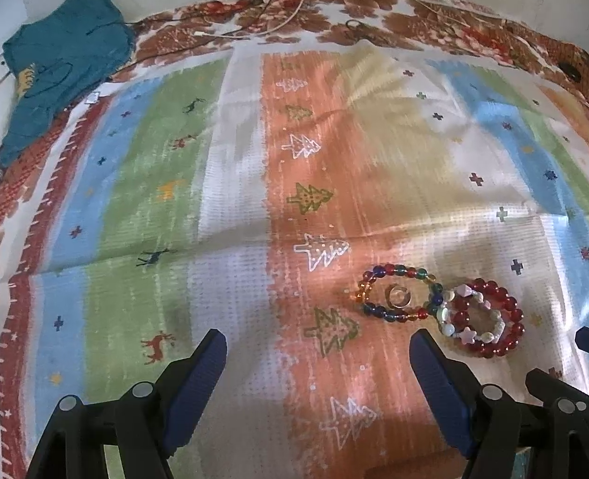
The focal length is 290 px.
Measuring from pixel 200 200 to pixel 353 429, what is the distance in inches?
9.30

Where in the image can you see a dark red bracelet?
(501,319)

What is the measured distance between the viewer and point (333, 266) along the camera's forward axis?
0.224m

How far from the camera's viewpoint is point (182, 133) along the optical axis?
32.7 cm

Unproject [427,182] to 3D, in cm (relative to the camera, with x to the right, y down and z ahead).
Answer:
(13.5, -6.1, 26.8)

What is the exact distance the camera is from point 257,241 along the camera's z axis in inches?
9.21

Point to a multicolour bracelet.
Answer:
(399, 293)

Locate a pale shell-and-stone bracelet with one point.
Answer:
(464,315)

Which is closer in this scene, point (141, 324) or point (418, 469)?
point (418, 469)

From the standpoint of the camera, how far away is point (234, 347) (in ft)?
0.635

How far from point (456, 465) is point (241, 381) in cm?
15.2

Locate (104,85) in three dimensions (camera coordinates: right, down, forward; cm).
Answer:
(-41.0, -33.3, 44.7)

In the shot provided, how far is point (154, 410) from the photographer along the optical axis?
6.6 cm

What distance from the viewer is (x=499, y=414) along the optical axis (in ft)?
0.177

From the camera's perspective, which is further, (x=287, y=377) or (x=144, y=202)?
(x=144, y=202)

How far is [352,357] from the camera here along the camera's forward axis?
192 mm

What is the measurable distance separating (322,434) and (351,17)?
758mm

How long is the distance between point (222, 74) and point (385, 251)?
0.381 m

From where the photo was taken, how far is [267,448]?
153 mm

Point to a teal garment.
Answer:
[59, 68]

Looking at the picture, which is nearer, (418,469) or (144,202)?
(418,469)
